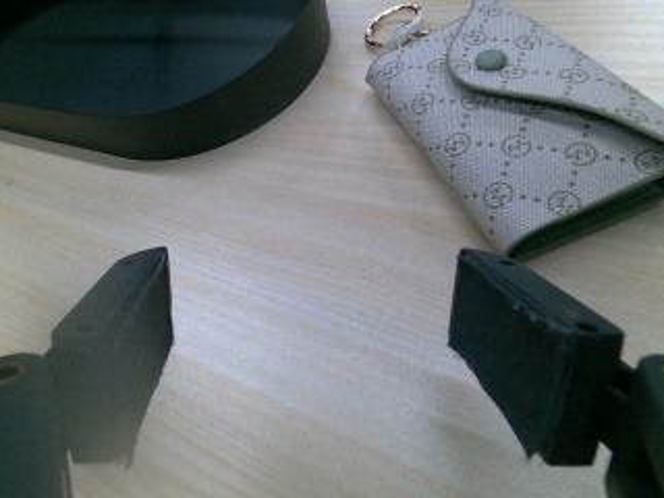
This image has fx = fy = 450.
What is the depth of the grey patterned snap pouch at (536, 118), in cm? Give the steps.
True span ≈ 6.3 cm
Endpoints: (449, 185), (603, 67)
Span in pixels = √((603 - 449)² + (185 - 67)²) = 194 px
Depth = focal length · true span / span in pixels = 450 · 6.3 / 194 = 14.6 cm
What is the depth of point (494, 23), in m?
0.172
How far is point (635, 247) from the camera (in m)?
0.139
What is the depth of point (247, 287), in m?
0.170
